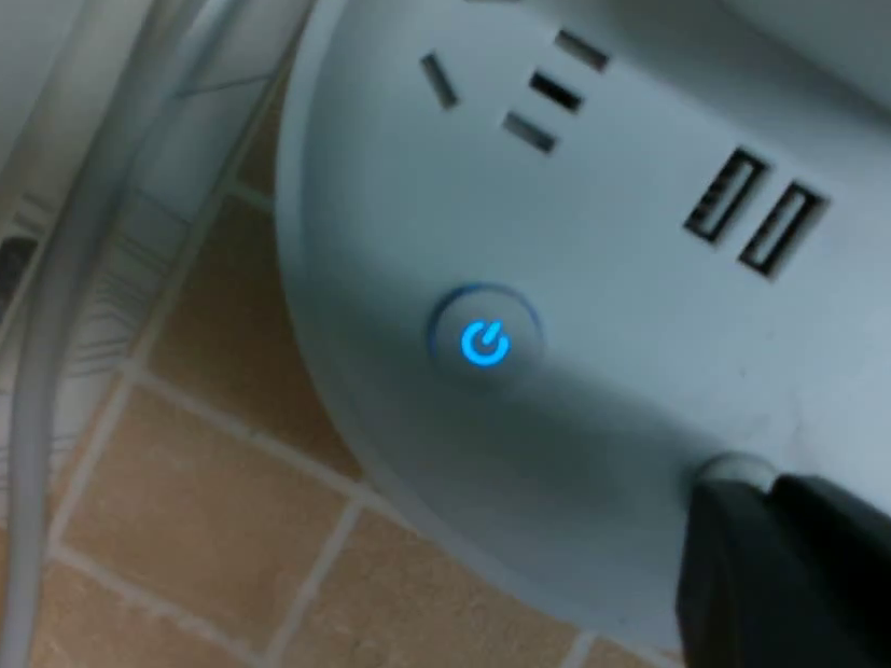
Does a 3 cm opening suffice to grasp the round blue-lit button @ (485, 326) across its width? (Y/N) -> Y
